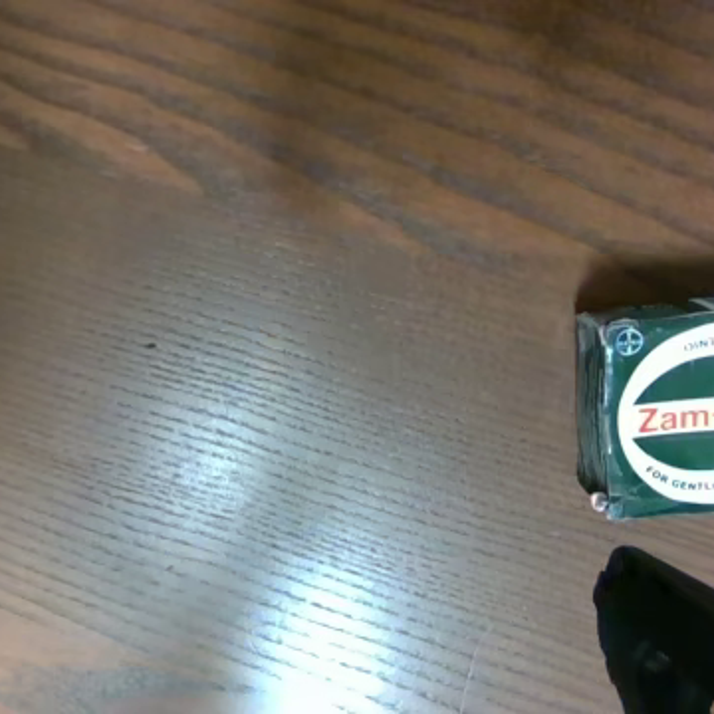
> I need to center on the Zam-Buk box @ (713, 411). Shift left or right?
right
> How far past the fingertips, in the pointing direction, is the Zam-Buk box @ (713, 411)?
about 89 millimetres
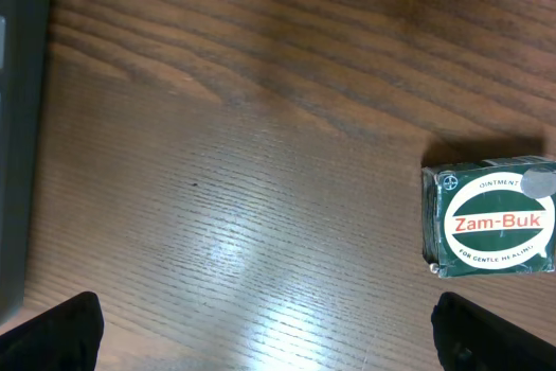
> I need to center on the box @ (491, 216). Shift left or right?
right
> How far past the fingertips, in the pointing direction, is the box @ (491, 216)?
about 90 millimetres
